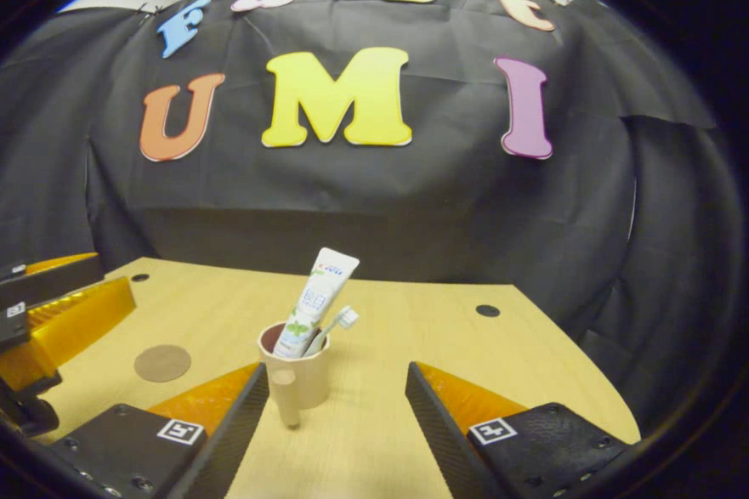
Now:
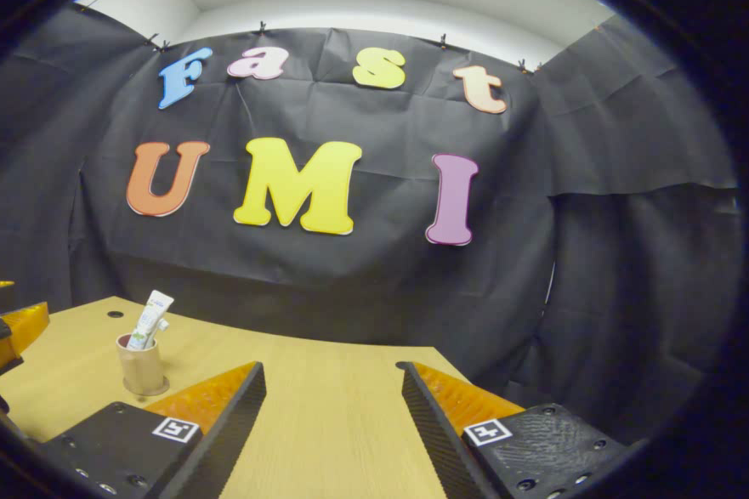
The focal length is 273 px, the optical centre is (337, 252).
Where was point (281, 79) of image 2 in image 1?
[295, 4]
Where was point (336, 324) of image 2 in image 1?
[402, 259]
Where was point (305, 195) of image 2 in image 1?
[347, 105]
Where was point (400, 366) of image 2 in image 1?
[485, 311]
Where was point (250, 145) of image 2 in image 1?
[271, 64]
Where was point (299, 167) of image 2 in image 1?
[334, 77]
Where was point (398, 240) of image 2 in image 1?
[470, 148]
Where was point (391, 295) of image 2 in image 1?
[467, 220]
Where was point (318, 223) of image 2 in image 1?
[367, 133]
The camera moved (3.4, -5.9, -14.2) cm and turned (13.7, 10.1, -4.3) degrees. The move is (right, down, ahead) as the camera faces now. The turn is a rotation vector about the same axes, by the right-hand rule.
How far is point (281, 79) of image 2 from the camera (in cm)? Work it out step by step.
In image 1: (295, 4)
Lens distortion: too large to triangulate
Depth ≈ 77.7 cm
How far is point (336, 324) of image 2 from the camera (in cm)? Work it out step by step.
In image 1: (402, 259)
Lens distortion: too large to triangulate
Depth ≈ 72.7 cm
